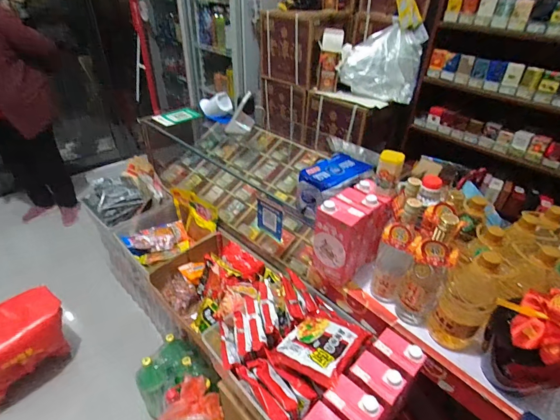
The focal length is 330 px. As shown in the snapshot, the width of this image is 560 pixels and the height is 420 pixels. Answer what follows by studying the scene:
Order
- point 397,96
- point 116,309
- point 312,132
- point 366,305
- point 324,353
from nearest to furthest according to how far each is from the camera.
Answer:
point 324,353, point 366,305, point 397,96, point 312,132, point 116,309

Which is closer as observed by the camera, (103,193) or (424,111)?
(103,193)

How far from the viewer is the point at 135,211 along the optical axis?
4.805ft

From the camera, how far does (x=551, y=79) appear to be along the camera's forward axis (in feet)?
4.09

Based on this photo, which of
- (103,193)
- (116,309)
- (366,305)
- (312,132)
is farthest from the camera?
(116,309)

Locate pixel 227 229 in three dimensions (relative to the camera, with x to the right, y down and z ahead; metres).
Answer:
(-0.204, 0.074, 1.299)

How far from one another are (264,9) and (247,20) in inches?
4.39

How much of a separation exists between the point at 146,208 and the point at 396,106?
49.66 inches

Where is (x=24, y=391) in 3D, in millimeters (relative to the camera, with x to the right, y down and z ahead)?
(-1094, 780, 1434)

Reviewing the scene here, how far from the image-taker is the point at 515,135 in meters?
1.43

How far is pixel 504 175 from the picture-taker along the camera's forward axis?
1.60 m

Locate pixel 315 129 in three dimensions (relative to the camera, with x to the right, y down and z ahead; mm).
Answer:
(186, -421, 1757)

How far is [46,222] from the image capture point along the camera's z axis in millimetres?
2308

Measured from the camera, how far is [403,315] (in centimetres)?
75.6

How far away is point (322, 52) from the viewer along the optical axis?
1.55m

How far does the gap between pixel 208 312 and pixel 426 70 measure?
1.41m

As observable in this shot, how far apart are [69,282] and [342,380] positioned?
2.22 m

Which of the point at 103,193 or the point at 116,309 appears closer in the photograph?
the point at 103,193

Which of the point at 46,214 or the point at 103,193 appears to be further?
the point at 46,214

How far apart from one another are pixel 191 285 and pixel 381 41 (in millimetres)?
1351

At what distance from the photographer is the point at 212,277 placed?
1.12 meters

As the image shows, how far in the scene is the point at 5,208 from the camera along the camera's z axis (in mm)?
2282

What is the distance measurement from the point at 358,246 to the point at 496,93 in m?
1.11
